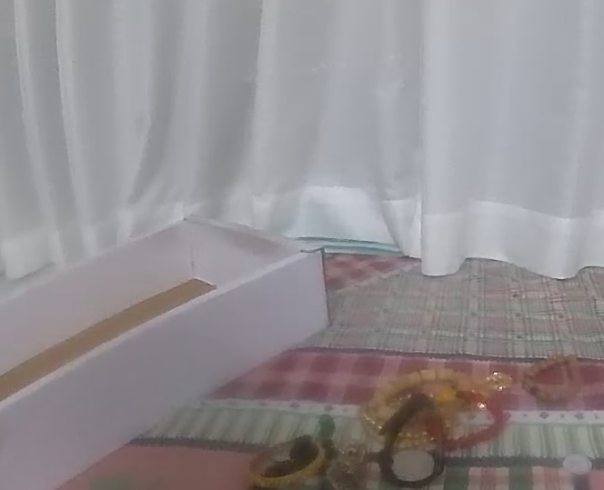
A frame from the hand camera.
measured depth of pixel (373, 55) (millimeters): 788
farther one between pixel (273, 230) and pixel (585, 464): pixel (273, 230)
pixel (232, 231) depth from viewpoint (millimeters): 745
